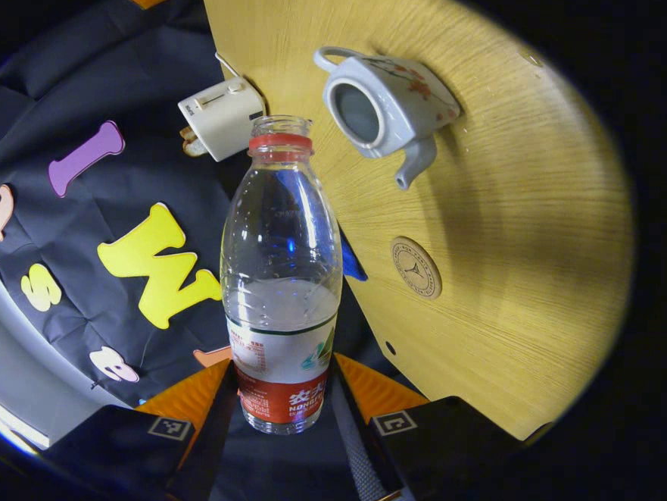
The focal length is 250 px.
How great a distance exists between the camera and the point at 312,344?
0.102 meters

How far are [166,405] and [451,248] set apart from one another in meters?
0.258

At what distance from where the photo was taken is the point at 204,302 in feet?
1.950

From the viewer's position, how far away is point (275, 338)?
9.3cm

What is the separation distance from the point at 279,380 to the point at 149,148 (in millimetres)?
679

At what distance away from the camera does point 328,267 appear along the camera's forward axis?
103mm

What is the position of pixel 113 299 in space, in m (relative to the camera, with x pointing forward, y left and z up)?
(0.506, 0.671, -0.171)

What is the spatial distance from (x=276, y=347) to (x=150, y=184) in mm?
615

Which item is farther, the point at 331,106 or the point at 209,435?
the point at 331,106

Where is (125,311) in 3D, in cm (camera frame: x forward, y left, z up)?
(52.9, 64.4, -22.2)

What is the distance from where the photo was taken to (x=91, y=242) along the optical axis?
1.427 ft

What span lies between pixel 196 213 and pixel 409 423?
1.975ft

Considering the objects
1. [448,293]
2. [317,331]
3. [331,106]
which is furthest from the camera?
[448,293]

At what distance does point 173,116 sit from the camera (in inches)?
17.94

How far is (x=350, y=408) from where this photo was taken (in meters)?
0.082

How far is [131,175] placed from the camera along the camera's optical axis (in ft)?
1.437

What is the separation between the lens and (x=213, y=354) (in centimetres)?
65.0

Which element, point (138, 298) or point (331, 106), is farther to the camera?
point (138, 298)

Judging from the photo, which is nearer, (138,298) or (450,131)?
(450,131)

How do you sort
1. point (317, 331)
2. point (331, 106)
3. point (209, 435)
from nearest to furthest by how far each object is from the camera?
point (209, 435)
point (317, 331)
point (331, 106)

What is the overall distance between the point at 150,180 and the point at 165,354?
653mm

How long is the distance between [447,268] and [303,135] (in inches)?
8.56

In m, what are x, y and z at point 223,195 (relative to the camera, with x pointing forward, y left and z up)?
(0.524, 0.258, 0.155)
